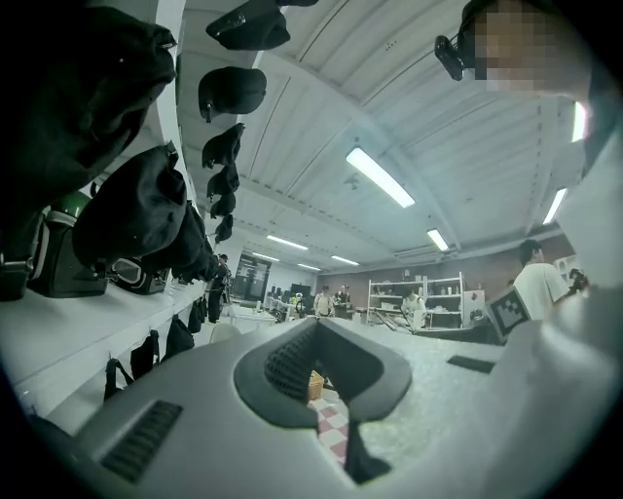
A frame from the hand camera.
What distance is the point at [294, 294] from the camera at? I need it in m.
Looking through the camera, the point at [294, 294] is about 4.5 m away.
Do you think the point at [359, 314] or the point at [353, 226] is closer to the camera?
Of the point at [359, 314] and the point at [353, 226], nearest the camera position is the point at [353, 226].
Give me the direct distance from the point at [353, 226] to the point at [314, 172]. I need it in m.
Taking depth into account, the point at [353, 226] and the point at [314, 172] are 1.7 m apart.
Range to the point at [238, 239]? I need it in m.
Along the camera's viewing axis, the point at [238, 239] is 4.2 m out.
Order the point at [346, 221] and the point at [259, 225] by distance to the camera: which is closest?
Out of the point at [346, 221] and the point at [259, 225], closest to the camera is the point at [346, 221].
